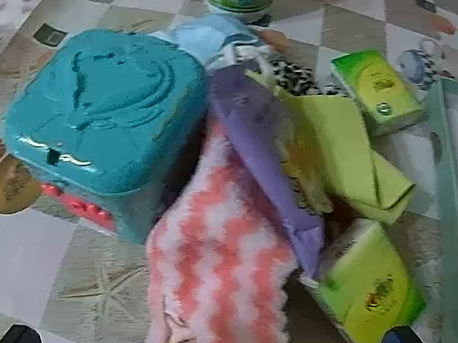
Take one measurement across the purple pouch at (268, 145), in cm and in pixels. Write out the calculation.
True span ≈ 8.3 cm
Edges: (225, 67), (323, 243)
Span in the image = √((323 − 225)² + (243 − 67)²) = 201 px
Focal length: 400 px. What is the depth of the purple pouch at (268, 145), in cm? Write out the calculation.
Depth = focal length × true span / span in the image = 400 × 8.3 / 201 = 16.5 cm
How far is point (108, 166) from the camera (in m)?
0.149
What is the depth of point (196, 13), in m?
0.312
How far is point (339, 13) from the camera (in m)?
0.322
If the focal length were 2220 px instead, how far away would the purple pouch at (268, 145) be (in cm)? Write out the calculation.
Depth = focal length × true span / span in the image = 2220 × 8.3 / 201 = 91.7 cm
